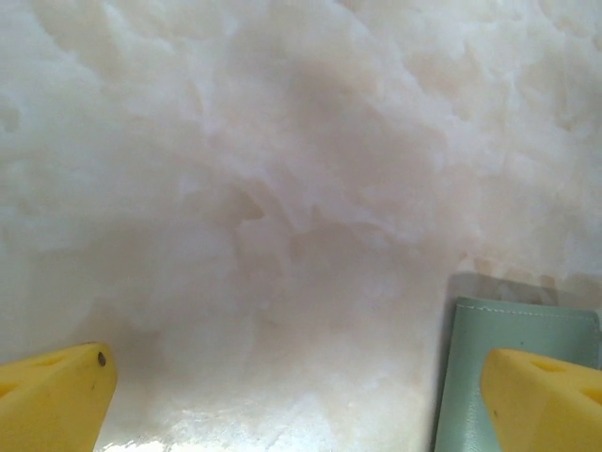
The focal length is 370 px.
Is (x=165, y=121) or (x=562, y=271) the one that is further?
(x=562, y=271)

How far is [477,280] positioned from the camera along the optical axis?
0.469ft

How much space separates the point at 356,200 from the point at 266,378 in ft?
0.212

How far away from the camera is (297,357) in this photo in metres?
0.119

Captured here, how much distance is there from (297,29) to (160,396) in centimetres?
12.1

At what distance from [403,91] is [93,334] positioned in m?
0.127

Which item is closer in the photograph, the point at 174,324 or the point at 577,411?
the point at 577,411

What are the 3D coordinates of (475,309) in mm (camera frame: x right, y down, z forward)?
(65, 29, 131)

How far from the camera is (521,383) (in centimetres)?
7.9

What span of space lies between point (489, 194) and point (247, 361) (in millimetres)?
111

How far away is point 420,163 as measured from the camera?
0.135 m

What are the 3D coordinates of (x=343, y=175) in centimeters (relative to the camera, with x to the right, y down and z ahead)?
(1.7, -1.8, 12.5)

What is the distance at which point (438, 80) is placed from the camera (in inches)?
5.44

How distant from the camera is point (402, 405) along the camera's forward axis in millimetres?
131

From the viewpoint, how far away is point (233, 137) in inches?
4.45

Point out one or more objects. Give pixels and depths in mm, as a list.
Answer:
- holder (527, 325): 135 mm

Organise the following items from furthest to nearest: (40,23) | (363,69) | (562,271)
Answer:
1. (562,271)
2. (363,69)
3. (40,23)

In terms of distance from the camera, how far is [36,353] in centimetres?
9.6
